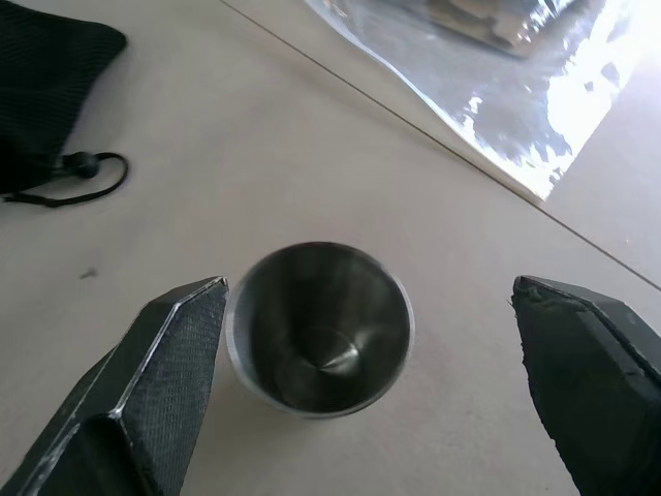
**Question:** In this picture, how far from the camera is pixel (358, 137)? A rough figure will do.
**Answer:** 0.28 m, roughly.

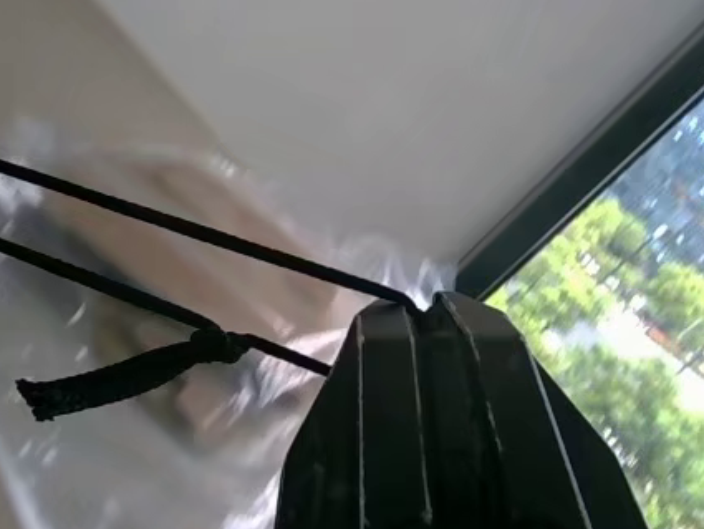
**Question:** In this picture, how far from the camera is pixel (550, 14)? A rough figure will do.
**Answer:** 0.85 m, roughly.

